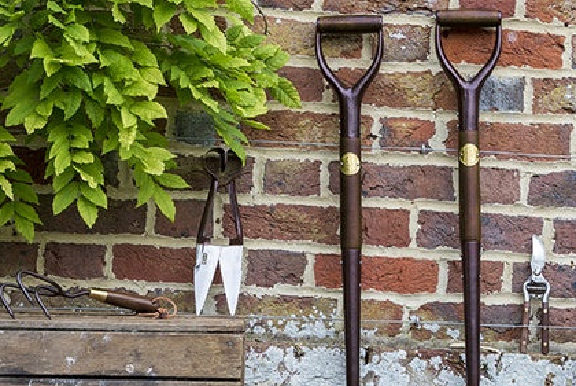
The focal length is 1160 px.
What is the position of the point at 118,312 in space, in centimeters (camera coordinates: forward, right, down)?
(284, -40, 28)

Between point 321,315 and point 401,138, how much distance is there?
0.48m

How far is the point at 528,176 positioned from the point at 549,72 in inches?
10.4

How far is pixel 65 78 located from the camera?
2.54 metres

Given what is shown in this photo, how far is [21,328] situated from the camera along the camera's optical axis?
2.67 m

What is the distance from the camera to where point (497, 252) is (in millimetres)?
2847

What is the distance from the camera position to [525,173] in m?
2.84

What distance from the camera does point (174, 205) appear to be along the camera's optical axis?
2937 millimetres

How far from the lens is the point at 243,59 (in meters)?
2.62

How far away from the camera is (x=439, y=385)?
2.86m

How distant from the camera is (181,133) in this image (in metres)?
2.90

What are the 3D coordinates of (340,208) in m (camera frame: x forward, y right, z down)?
(2.84, 0.13, 0.04)

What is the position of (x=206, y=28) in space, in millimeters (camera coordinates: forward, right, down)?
(2540, -172, -353)

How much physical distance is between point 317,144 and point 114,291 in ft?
1.98

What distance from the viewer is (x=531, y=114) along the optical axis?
2840mm

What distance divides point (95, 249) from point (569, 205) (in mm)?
1178

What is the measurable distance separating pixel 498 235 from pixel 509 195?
0.10 metres

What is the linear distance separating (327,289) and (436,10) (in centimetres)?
74
